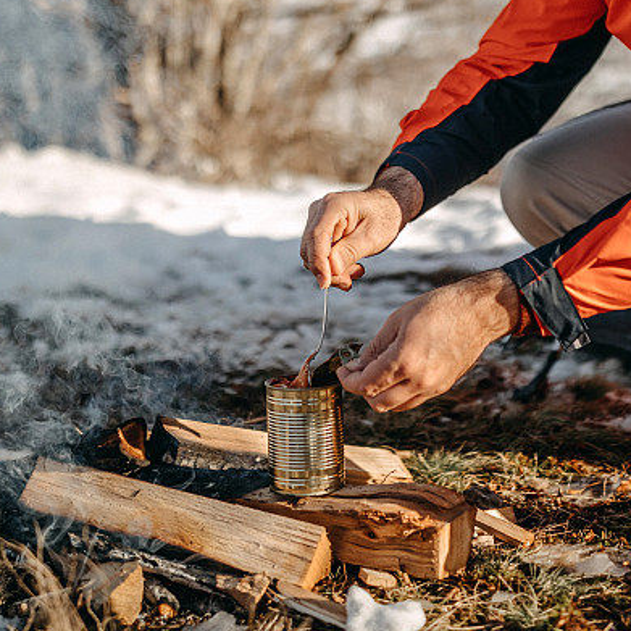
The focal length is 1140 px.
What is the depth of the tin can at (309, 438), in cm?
239.8
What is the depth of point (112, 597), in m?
2.105
